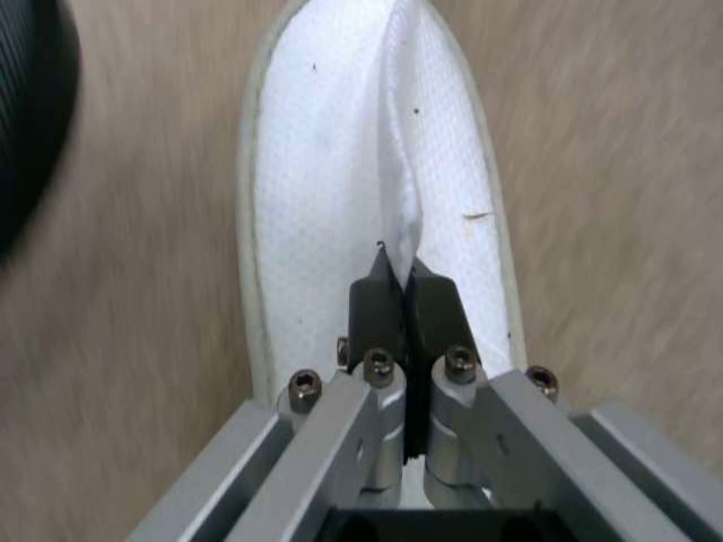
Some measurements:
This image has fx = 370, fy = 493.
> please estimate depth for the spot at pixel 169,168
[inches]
Around 10.2 inches.
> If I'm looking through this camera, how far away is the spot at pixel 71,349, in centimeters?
Around 21.0 centimeters.
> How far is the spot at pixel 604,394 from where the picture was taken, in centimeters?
Around 18.7 centimeters.
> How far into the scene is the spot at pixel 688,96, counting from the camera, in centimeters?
Around 26.2 centimeters.
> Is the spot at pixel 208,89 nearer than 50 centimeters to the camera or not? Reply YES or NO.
YES.
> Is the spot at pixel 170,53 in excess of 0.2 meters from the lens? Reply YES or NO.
YES.
